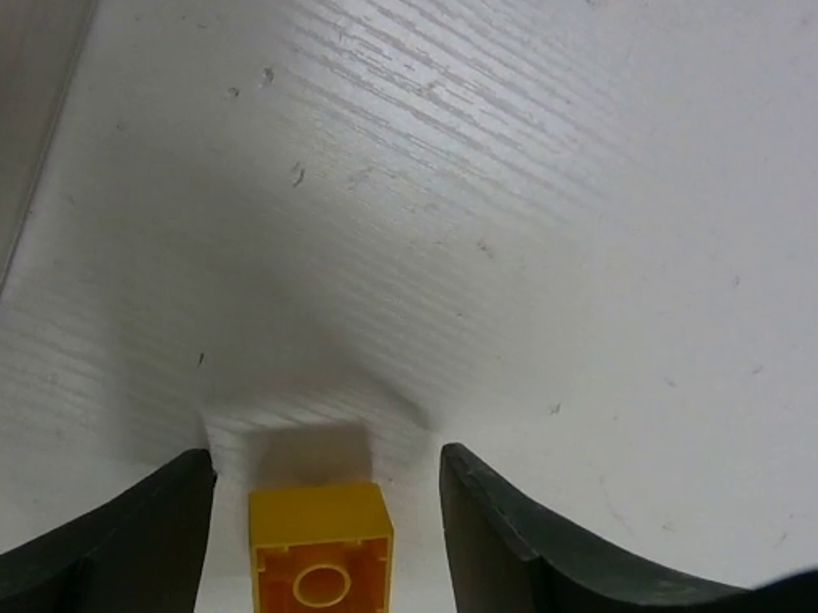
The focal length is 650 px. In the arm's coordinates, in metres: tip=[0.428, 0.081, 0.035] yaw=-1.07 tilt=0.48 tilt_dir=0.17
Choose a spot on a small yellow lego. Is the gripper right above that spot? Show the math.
Small yellow lego: at (321, 539)
Where the gripper would land: (321, 444)
Gap right in the picture ≈ -0.002 m
Gap up in the picture ≈ -0.010 m
Picture right, in the arm's axes = (cos(yaw), sin(yaw)) = (cos(-1.07), sin(-1.07)) = (0.480, -0.877)
Picture up, in the arm's axes = (-sin(yaw), cos(yaw)) = (0.877, 0.480)
Move = gap right × picture right + gap up × picture up = -0.002 × (0.480, -0.877) + (-0.010) × (0.877, 0.480) = (-0.010, -0.003) m
Goal = tip + move = (0.428, 0.081) + (-0.010, -0.003) = (0.418, 0.078) m
Length of the move = √((-0.010)² + (-0.003)²) = 0.010 m
Lined up (within 0.02 m)? 0.010 < 0.02, so yes
